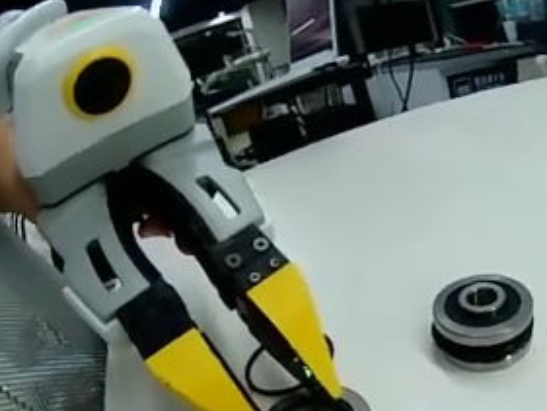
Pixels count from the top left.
The distance between the lens and the spot at x=238, y=180 is 16.8 centimeters.
The real-world distance between the spot at x=429, y=51 and the spot at x=238, y=180 is approximately 259.8 centimeters.
A string stretched from the spot at x=337, y=158 to the spot at x=189, y=14 would measure 493.4 centimeters.
Seen from the camera, the spot at x=390, y=250 lies at a depth of 24.5 centimeters.
The distance separating the spot at x=390, y=250 and the spot at x=166, y=312 is roughly 15.8 centimeters.
